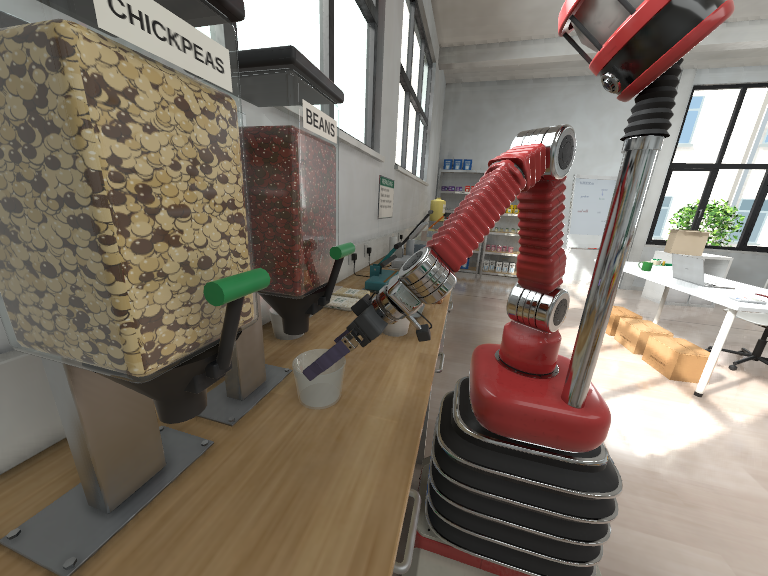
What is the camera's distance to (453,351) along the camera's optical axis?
2652 millimetres

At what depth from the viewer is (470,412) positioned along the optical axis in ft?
2.856

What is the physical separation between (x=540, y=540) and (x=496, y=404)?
481 mm

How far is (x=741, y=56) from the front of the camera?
3.853 metres

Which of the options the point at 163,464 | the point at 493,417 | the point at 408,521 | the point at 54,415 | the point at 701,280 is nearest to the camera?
the point at 163,464

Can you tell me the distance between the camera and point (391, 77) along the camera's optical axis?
210.7 cm

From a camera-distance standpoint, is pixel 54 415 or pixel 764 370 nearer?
pixel 54 415

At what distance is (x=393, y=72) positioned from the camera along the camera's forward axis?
2138 mm

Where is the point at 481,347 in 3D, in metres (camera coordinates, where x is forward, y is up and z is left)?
(0.956, -0.198, -0.325)

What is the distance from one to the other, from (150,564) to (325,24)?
180.8 cm

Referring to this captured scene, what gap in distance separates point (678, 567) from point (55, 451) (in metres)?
1.945

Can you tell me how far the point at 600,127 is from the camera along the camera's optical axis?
4711 millimetres

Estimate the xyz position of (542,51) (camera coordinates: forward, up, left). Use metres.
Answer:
(3.702, 3.049, -2.044)

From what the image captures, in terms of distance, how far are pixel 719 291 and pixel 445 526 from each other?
2877 mm

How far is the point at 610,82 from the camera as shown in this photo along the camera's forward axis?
1.734ft

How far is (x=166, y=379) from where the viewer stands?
0.272m

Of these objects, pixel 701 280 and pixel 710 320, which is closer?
pixel 701 280

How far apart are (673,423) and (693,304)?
12.543ft

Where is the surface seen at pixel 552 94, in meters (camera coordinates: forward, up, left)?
(4.771, 3.215, -2.800)

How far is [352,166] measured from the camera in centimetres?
162.2

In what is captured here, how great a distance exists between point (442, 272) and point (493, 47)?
15.820ft

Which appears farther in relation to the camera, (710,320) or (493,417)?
(710,320)

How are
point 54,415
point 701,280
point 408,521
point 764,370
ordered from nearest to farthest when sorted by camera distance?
point 54,415 → point 408,521 → point 701,280 → point 764,370
